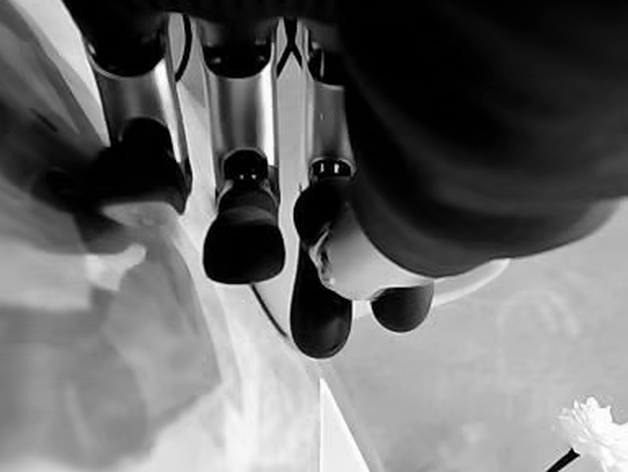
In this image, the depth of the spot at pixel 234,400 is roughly 134 millimetres.
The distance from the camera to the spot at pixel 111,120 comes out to 127 millimetres.
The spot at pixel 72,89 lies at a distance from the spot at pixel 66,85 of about 2 millimetres.
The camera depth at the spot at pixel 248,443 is 128 millimetres.
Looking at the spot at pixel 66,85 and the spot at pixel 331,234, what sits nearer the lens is the spot at pixel 331,234.
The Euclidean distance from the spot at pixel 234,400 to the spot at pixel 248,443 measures 12 millimetres.
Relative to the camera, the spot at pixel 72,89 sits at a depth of 137 millimetres.
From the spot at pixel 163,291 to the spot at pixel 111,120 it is 43 millimetres.
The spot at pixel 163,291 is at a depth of 129 millimetres.
